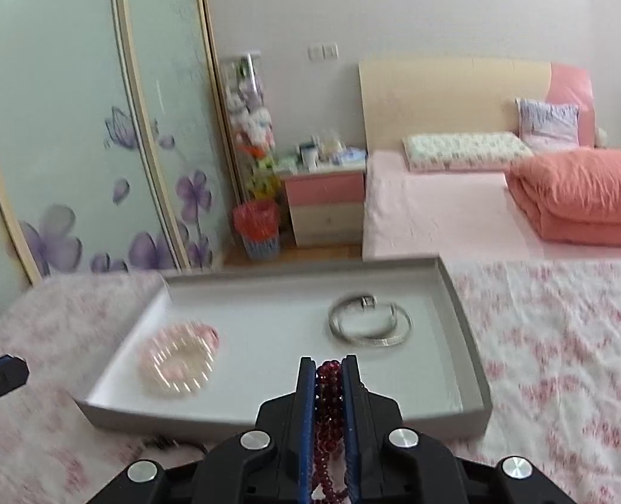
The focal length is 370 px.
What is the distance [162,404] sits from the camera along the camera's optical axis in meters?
0.281

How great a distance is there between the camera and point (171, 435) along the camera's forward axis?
9.45 inches

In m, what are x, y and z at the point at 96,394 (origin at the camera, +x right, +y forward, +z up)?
(-0.197, 0.274, -0.125)

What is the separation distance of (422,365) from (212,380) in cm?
18.1

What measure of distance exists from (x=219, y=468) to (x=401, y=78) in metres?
2.179

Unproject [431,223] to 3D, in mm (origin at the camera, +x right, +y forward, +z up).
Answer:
(414, 1212, 101)

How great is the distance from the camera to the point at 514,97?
1.789 metres

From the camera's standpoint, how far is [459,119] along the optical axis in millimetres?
1924

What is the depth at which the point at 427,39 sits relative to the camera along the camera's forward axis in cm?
181.4

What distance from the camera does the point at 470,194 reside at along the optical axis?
1.393 metres

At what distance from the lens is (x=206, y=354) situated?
31.0 cm

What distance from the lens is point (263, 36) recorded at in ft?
6.445

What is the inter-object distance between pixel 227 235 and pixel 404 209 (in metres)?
1.263

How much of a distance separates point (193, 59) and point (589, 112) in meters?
2.401

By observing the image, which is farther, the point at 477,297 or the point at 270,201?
the point at 270,201

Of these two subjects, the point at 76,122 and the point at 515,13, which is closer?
the point at 76,122

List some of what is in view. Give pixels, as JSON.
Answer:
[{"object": "dark red bead bracelet", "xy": [328, 425]}]
